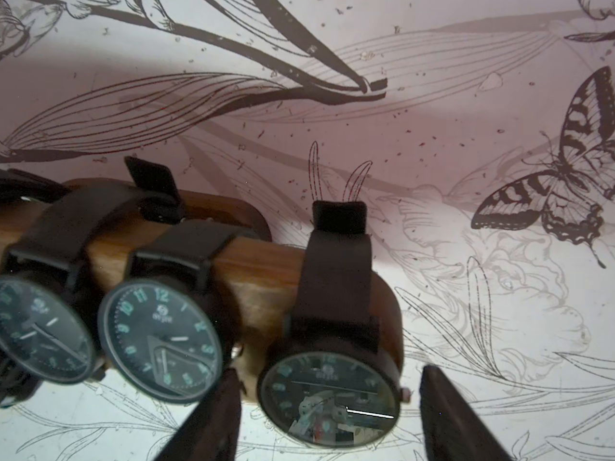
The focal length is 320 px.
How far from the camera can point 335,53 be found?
0.162 metres

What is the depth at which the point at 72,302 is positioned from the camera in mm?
101

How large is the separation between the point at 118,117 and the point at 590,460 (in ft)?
1.025

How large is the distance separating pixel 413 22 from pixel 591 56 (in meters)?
0.085

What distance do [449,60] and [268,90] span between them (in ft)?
0.311

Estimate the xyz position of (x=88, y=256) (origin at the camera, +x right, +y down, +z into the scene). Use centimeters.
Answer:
(-6.6, 0.7, 10.5)

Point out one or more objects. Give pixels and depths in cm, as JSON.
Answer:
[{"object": "bar", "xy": [255, 269], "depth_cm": 9.6}, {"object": "watch", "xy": [328, 400], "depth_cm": 9.4}]

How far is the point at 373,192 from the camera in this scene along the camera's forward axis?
0.170m

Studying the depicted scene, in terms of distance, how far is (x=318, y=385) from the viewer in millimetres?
92

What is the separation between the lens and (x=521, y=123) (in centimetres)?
15.0

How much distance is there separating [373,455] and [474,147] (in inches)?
6.72

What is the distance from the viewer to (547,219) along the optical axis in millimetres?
155

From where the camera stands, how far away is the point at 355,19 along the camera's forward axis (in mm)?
157

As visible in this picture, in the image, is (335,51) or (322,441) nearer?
(322,441)

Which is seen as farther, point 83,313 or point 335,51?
point 335,51

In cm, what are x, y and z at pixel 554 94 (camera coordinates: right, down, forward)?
(12.0, -6.2, 14.5)

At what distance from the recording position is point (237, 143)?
181 mm

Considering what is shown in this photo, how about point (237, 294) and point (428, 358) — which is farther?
point (428, 358)
